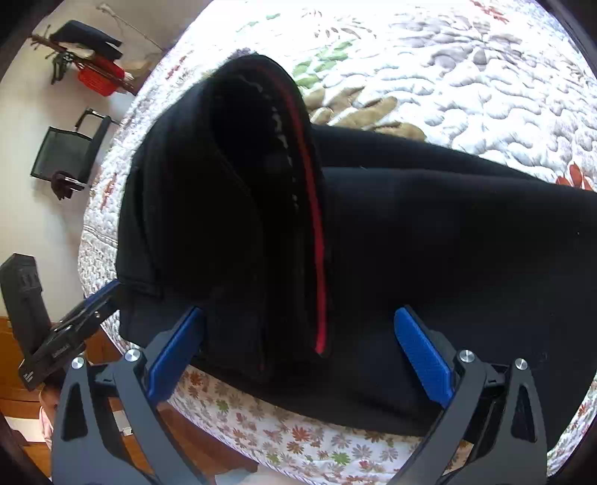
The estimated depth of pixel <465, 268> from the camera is 9.2 centimeters.
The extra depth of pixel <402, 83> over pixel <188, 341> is 3.9 centimeters.
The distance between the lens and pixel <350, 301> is 11.4 centimeters.
